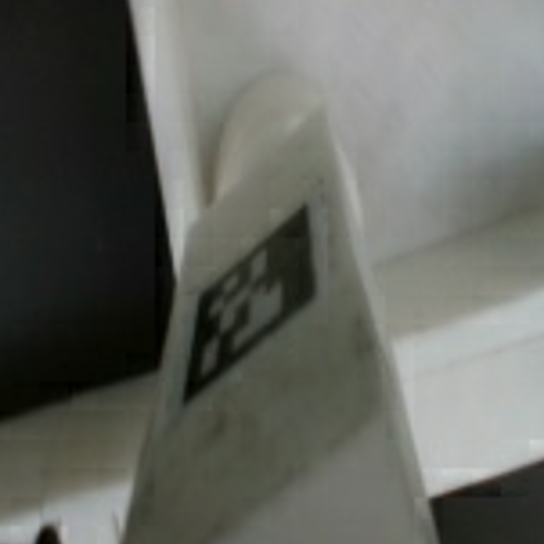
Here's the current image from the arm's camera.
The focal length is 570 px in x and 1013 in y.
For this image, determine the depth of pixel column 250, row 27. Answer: 140 mm
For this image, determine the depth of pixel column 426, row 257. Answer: 156 mm
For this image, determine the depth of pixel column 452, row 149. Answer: 152 mm
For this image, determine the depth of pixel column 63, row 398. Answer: 160 mm
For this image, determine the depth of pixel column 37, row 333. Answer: 155 mm
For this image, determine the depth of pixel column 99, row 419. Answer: 153 mm
